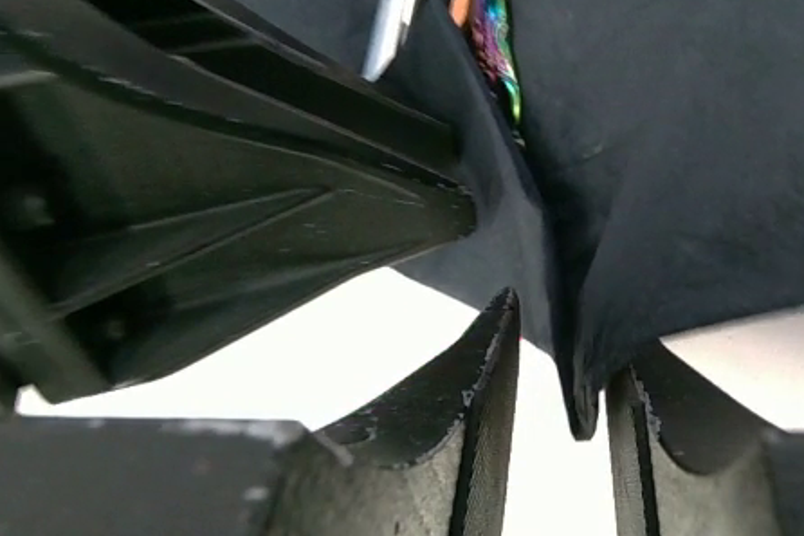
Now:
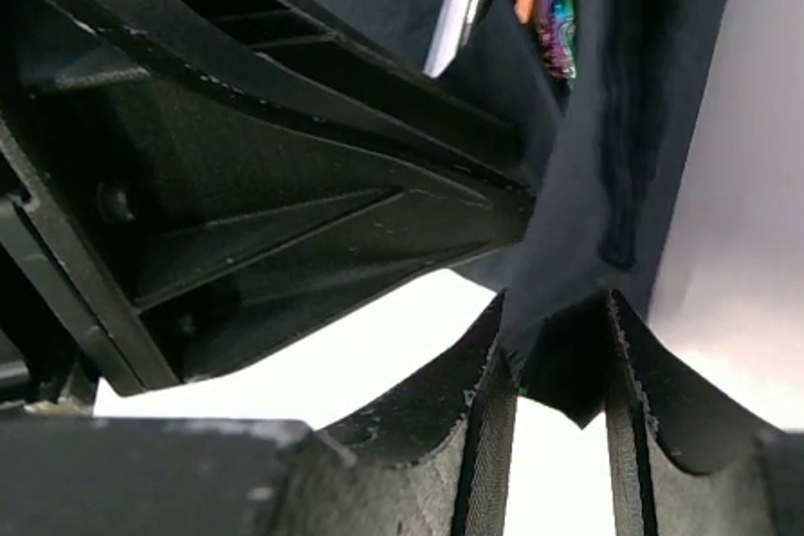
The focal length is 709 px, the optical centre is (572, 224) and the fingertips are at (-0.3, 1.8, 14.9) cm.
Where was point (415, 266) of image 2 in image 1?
[350, 266]
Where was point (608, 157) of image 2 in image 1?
[545, 156]
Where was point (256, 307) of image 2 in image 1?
[188, 311]
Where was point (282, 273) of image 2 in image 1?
[212, 275]
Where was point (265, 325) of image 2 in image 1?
[197, 328]
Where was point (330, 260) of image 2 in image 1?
[262, 262]
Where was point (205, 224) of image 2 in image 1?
[127, 227]
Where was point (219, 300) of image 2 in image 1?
[147, 304]
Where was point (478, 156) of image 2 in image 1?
[412, 156]
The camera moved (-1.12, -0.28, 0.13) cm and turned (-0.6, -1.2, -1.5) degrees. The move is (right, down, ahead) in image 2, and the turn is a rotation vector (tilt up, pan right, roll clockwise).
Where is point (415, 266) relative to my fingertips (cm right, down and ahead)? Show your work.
Match in image 1: (350, 266)
Lens distortion: small
Corrected for the turn = (350, 266) rotated by (0.6, 1.2, 1.5) degrees = (365, 253)
Parallax in x = 365 - 415 = -50 px
Pixels from centre = 365 - 572 = -207 px
Depth = (focal length · move right - pixels from centre · move ahead) / parallax = (709 · (-1.12) - (-207) · 0.13) / (-50) = (-794.08 - (-26.91)) / (-50) = -767.17 / (-50) = 15.3 cm
Right of the camera = (x - centre x) · depth / focal length = (415 - 572) · 15.3 / 709 = -3.4 cm
Down from the camera = (y - centre y) · depth / focal length = (266 - 224) · 15.3 / 709 = 0.9 cm
From the fingertips = (right, down, depth) - fingertips = (-3.4, 0.9, 15.3) - (-0.3, 1.8, 14.9) = (-3.1, -0.9, 0.4) cm
Between the fingers? maybe
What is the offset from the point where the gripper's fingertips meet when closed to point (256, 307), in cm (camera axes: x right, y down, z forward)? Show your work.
Match in image 1: (188, 311)
Lens distortion: small
Corrected for the turn = (188, 311) rotated by (0.6, 1.2, 1.5) degrees = (205, 293)
Parallax in x = 205 - 256 = -51 px
Pixels from centre = 205 - 572 = -367 px
Depth = (focal length · move right - pixels from centre · move ahead) / parallax = (709 · (-1.12) - (-367) · 0.13) / (-51) = (-794.08 - (-47.71)) / (-51) = -746.37 / (-51) = 14.6 cm
Right of the camera = (x - centre x) · depth / focal length = (256 - 572) · 14.6 / 709 = -6.5 cm
Down from the camera = (y - centre y) · depth / focal length = (307 - 224) · 14.6 / 709 = 1.7 cm
From the fingertips = (right, down, depth) - fingertips = (-6.5, 1.7, 14.6) - (-0.3, 1.8, 14.9) = (-6.2, -0.1, -0.3) cm
Between the fingers? no
